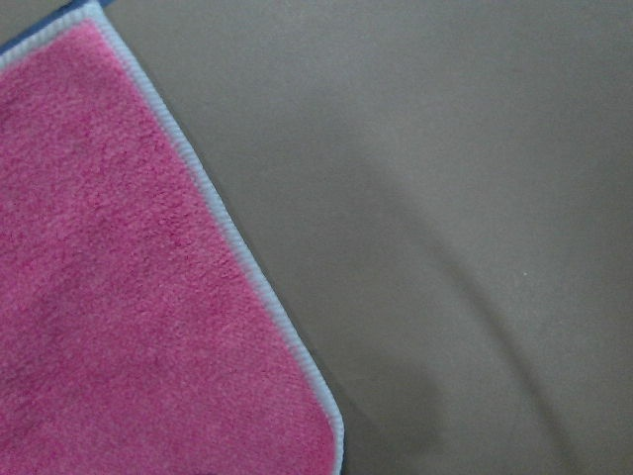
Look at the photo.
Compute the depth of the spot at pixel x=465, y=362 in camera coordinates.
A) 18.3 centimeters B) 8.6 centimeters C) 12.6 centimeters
A) 18.3 centimeters
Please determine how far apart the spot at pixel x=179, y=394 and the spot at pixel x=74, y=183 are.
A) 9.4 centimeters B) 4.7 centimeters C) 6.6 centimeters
A) 9.4 centimeters
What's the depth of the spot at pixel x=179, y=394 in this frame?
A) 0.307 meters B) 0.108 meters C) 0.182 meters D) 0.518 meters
C) 0.182 meters
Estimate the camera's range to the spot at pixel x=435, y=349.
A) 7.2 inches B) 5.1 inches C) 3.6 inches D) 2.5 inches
A) 7.2 inches
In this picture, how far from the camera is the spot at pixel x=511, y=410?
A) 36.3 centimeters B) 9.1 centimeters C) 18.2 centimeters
C) 18.2 centimeters
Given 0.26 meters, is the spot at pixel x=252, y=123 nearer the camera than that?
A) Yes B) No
A) Yes
